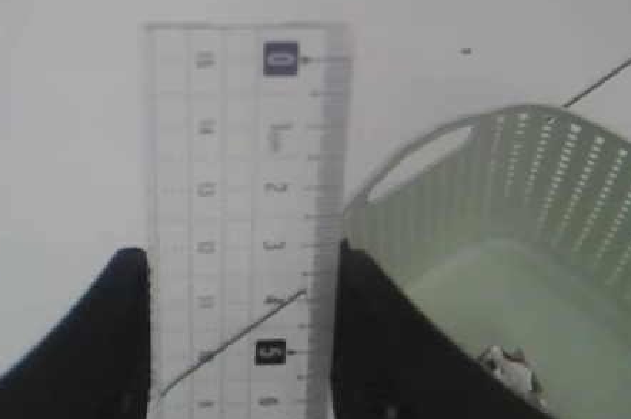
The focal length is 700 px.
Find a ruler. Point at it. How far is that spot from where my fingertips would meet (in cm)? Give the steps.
Where the fingertips would meet: at (241, 301), depth ≈ 12.0 cm
Ruler: at (246, 103), depth ≈ 10.5 cm
Forward = object depth − fingertip depth = 10.5 − 12.0 = -1.5 cm
Right of the fingertips ≈ 0.0 cm
Down from the fingertips ≈ -3.4 cm
Distance = √(forward² + right² + down²) = √((-1.5)² + 0.0² + (-3.4)²) = 3.7 cm
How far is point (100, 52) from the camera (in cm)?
53.0
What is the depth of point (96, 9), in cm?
56.6
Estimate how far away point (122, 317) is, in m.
0.094
